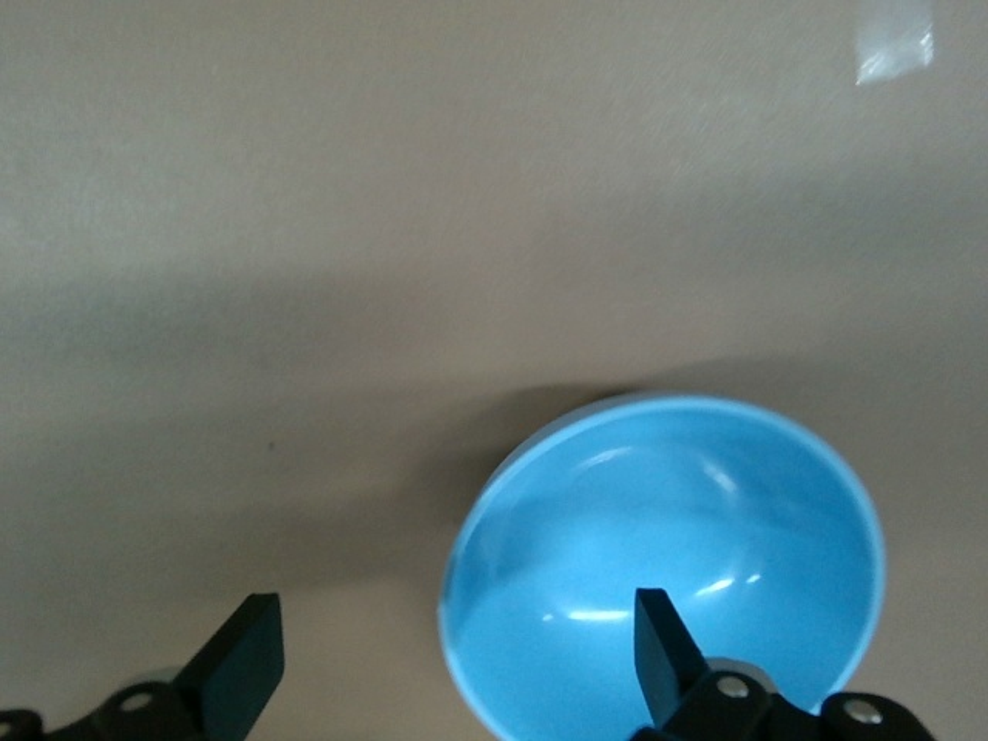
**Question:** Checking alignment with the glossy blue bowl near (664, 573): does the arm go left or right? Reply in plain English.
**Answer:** I'd say right.

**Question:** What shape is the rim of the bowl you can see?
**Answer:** Round, like a circle.

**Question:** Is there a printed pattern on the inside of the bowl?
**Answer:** No, the inside looks plain, with just some shiny reflections of light.

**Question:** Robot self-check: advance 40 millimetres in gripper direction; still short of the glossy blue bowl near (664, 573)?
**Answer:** yes

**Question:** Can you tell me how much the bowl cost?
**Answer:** No, I can't tell what the bowl cost just by looking at it.

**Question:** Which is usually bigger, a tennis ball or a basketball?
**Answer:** A basketball is much bigger than a tennis ball.

